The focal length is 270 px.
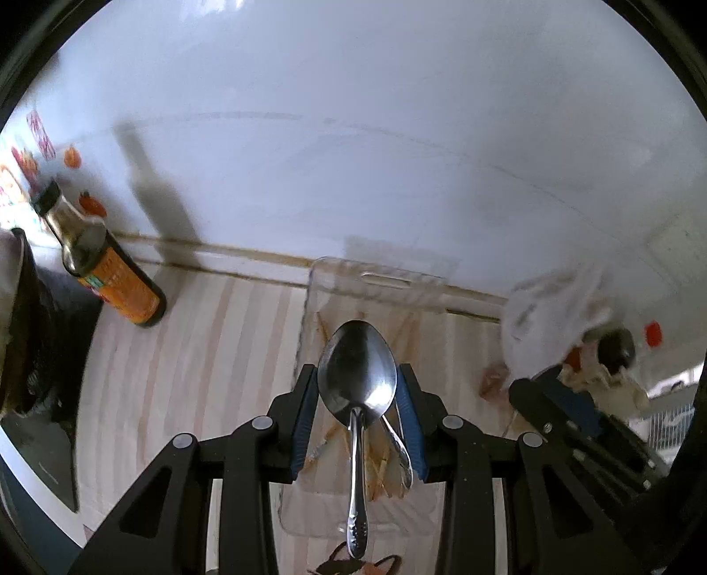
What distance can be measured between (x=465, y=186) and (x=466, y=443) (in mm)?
184

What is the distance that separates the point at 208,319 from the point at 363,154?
0.865 feet

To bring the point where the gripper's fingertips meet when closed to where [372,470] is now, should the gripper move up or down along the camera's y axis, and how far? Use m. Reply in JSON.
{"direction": "down", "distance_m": 0.161}

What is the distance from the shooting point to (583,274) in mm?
221

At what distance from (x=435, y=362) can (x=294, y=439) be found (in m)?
0.289

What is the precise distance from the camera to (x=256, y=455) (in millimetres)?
60

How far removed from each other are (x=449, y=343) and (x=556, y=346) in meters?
0.145

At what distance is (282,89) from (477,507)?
0.206 meters

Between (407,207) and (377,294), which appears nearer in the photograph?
(407,207)

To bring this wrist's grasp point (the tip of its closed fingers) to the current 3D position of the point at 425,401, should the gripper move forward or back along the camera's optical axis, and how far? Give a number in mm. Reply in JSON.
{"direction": "back", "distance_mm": 46}

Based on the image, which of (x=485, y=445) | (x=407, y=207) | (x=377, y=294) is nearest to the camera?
(x=485, y=445)

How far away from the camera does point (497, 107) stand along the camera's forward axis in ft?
0.383

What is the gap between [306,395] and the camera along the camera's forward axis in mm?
92

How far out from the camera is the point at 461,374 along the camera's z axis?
33.1cm

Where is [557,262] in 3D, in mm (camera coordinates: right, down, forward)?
(227, -43, 243)

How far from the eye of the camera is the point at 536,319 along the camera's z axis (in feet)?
0.797

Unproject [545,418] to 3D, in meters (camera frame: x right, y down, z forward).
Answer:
(0.093, 0.058, 0.100)

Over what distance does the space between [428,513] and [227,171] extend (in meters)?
0.427

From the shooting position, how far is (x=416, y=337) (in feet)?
1.115

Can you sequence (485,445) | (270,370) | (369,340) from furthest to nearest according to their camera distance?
(270,370)
(369,340)
(485,445)

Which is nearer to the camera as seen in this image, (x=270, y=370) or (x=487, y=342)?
(x=270, y=370)

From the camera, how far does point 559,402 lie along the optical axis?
10.3cm

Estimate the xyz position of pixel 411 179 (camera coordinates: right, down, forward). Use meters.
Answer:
(0.041, -0.092, 0.188)

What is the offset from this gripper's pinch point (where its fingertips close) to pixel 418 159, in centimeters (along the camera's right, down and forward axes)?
(4.4, -13.4, 4.0)

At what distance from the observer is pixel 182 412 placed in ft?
0.832

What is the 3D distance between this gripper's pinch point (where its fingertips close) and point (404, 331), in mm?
219

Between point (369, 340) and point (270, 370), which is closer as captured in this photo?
point (369, 340)
